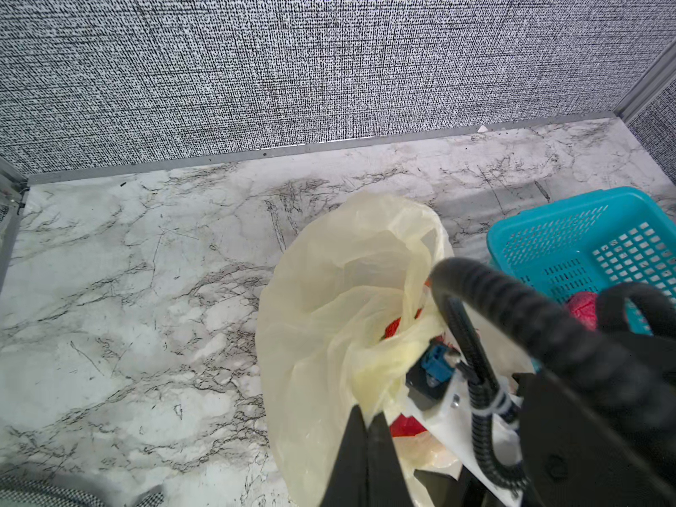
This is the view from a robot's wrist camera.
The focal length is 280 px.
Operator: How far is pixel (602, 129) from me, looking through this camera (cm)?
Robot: about 55.6 centimeters
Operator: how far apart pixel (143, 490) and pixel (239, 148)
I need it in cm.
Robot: about 44.4 centimeters
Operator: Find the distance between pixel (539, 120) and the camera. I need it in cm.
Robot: about 55.8 centimeters
